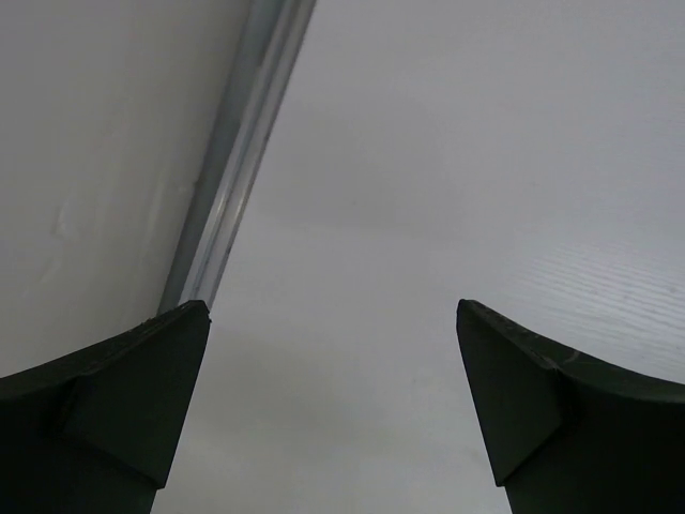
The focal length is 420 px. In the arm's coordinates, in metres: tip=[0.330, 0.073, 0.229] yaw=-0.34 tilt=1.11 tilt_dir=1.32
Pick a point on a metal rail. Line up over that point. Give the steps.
Metal rail: pixel (230, 182)
Going straight down, the gripper lands at: (388, 333)
Gap right in the picture ≈ -0.166 m
Gap up in the picture ≈ 0.163 m
Picture right, in the arm's axes = (cos(yaw), sin(yaw)) = (cos(-0.34), sin(-0.34)) = (0.943, -0.333)
Picture up, in the arm's axes = (-sin(yaw), cos(yaw)) = (0.333, 0.943)
Move = gap right × picture right + gap up × picture up = -0.166 × (0.943, -0.333) + 0.163 × (0.333, 0.943) = (-0.102, 0.209) m
Target = tip + move = (0.330, 0.073) + (-0.102, 0.209) = (0.228, 0.282) m
Distance to move = √((-0.102)² + 0.209²) = 0.233 m
Lined up to begin with (within 0.02 m)? 0.233 ≥ 0.02, so no
